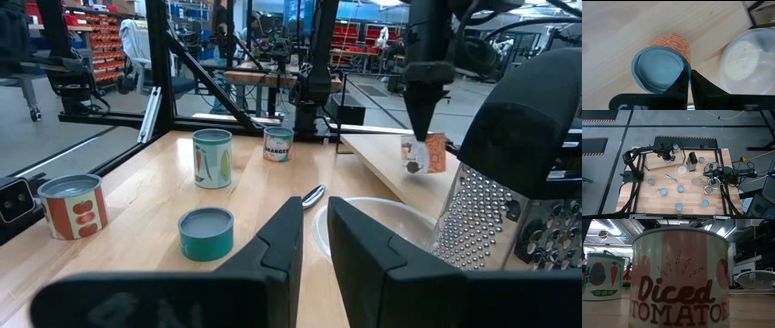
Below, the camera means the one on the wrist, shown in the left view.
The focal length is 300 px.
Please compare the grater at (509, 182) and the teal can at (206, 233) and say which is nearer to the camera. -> the grater
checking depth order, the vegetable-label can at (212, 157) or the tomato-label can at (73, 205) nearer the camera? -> the tomato-label can
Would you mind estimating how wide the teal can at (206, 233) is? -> around 5.9cm
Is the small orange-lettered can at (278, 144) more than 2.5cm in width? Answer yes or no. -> yes
